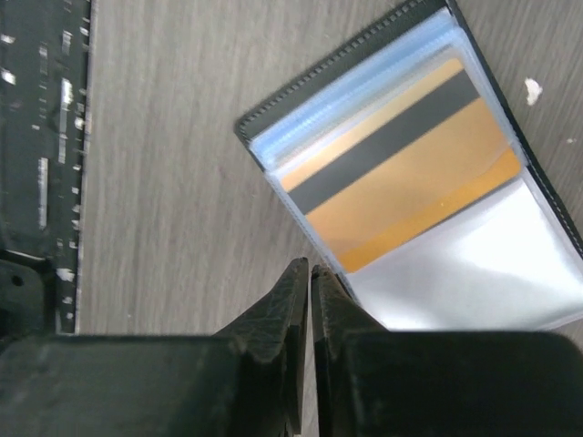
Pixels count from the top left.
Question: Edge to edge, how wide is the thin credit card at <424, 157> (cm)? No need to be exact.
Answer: 5 centimetres

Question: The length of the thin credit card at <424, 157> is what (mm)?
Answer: 85 millimetres

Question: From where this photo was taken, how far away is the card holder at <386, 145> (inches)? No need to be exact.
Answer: 6 inches

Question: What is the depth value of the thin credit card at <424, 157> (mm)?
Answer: 160 millimetres

